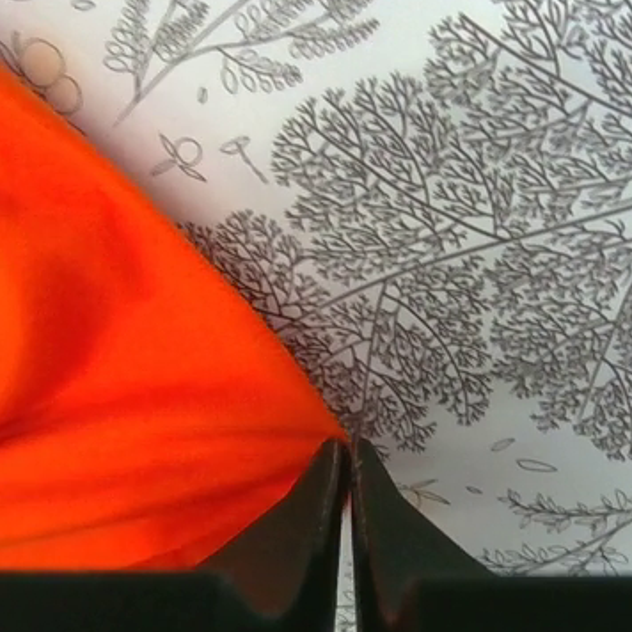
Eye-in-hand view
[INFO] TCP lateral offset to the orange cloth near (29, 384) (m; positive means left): 0.074
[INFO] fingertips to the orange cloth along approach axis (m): 0.020
